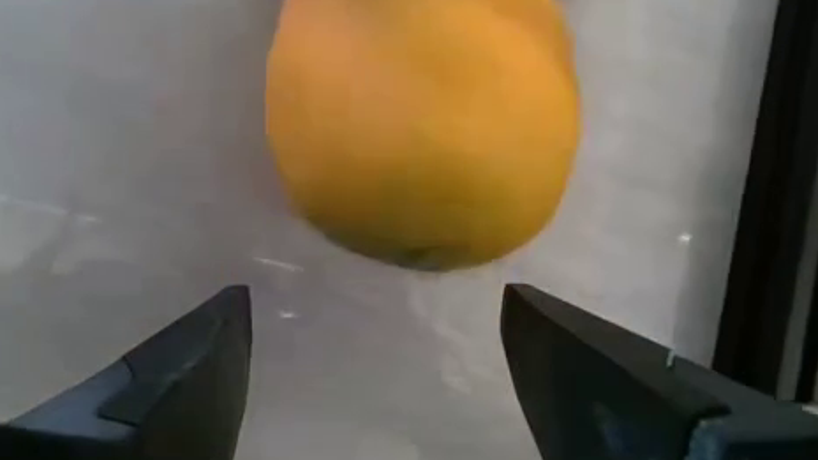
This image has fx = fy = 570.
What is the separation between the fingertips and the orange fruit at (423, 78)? I'd put it at 4.3 cm.
